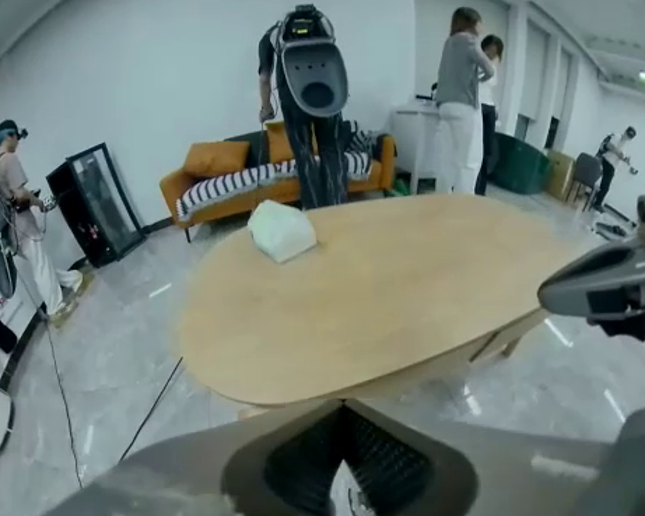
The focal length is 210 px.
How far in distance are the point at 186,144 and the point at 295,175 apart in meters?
1.20

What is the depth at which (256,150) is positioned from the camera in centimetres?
181.8

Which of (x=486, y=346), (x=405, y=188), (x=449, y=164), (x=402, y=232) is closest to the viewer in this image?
(x=486, y=346)

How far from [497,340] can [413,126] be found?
2.05 meters

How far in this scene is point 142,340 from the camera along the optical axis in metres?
0.86

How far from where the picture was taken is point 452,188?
1497 millimetres

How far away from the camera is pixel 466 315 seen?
0.27 m

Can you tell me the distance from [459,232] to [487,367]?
559 mm

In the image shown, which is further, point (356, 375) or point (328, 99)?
point (328, 99)

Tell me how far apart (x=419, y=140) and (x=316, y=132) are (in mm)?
967

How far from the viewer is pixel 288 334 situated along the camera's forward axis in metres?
0.28

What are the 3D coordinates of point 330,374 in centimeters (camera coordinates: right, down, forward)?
(0.9, 13.9, 22.8)

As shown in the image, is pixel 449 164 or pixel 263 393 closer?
pixel 263 393

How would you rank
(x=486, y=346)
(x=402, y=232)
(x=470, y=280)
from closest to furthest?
(x=486, y=346) → (x=470, y=280) → (x=402, y=232)

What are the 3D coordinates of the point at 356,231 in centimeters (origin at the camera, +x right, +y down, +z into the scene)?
(7.9, -6.4, 49.7)

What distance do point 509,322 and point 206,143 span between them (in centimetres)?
216.6

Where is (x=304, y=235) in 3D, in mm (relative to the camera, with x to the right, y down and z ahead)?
(-37, -46, 430)

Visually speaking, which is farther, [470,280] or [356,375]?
[470,280]

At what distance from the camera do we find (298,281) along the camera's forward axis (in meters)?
0.37

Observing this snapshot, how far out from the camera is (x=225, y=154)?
1610mm

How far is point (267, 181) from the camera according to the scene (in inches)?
58.86

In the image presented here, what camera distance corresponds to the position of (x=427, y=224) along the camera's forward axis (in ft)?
1.65

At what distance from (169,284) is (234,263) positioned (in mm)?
1141
